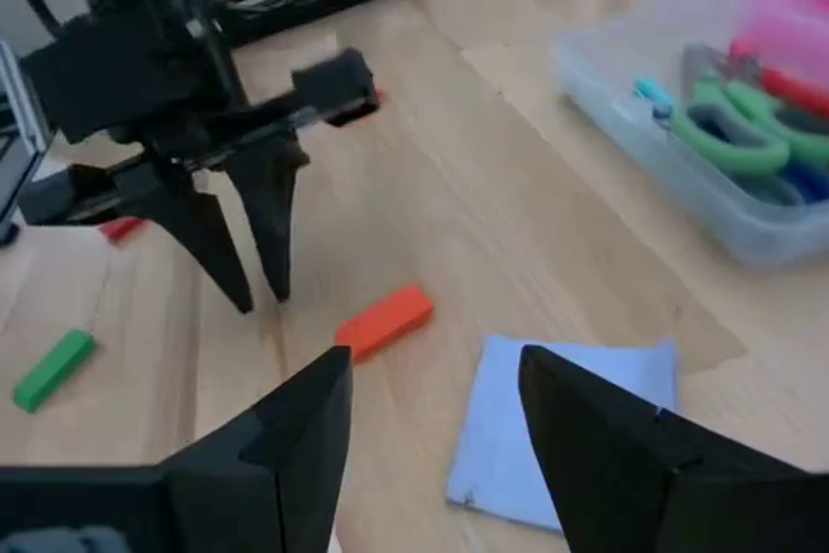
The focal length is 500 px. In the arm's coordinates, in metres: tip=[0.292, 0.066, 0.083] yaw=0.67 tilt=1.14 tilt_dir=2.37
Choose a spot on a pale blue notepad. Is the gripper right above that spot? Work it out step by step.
Pale blue notepad: at (496, 484)
Where the gripper would land: (488, 510)
Offset right in the picture ≈ 0.004 m
Offset up in the picture ≈ 0.008 m
Picture right, in the arm's axes = (cos(yaw), sin(yaw)) = (cos(0.67), sin(0.67)) = (0.784, 0.621)
Picture up, in the arm's axes = (-sin(yaw), cos(yaw)) = (-0.621, 0.784)
Move = offset right × picture right + offset up × picture up = 0.004 × (0.784, 0.621) + 0.008 × (-0.621, 0.784) = (-0.002, 0.009) m
New position = tip + move = (0.292, 0.066) + (-0.002, 0.009) = (0.290, 0.075) m
Distance to move = √((-0.002)² + 0.009²) = 0.009 m
Lined up (within 0.02 m)? 0.009 < 0.02, so yes
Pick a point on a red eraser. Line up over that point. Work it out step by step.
Red eraser: at (401, 312)
Where the gripper would land: (488, 510)
Offset right in the picture ≈ -0.029 m
Offset up in the picture ≈ 0.093 m
Picture right, in the arm's axes = (cos(yaw), sin(yaw)) = (cos(0.67), sin(0.67)) = (0.784, 0.621)
Picture up, in the arm's axes = (-sin(yaw), cos(yaw)) = (-0.621, 0.784)
Move = offset right × picture right + offset up × picture up = -0.029 × (0.784, 0.621) + 0.093 × (-0.621, 0.784) = (-0.080, 0.055) m
New position = tip + move = (0.292, 0.066) + (-0.080, 0.055) = (0.212, 0.121) m
Distance to move = √((-0.080)² + 0.055²) = 0.097 m
Lined up already (within 0.02 m)? 0.097 ≥ 0.02, so no
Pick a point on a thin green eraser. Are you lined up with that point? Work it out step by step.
Thin green eraser: at (72, 347)
Where the gripper would land: (488, 510)
Offset right in the picture ≈ -0.221 m
Offset up in the picture ≈ 0.104 m
Picture right, in the arm's axes = (cos(yaw), sin(yaw)) = (cos(0.67), sin(0.67)) = (0.784, 0.621)
Picture up, in the arm's axes = (-sin(yaw), cos(yaw)) = (-0.621, 0.784)
Move = offset right × picture right + offset up × picture up = -0.221 × (0.784, 0.621) + 0.104 × (-0.621, 0.784) = (-0.238, -0.056) m
New position = tip + move = (0.292, 0.066) + (-0.238, -0.056) = (0.054, 0.010) m
Distance to move = √((-0.238)² + (-0.056)²) = 0.244 m
Lined up (within 0.02 m)? 0.244 ≥ 0.02, so no
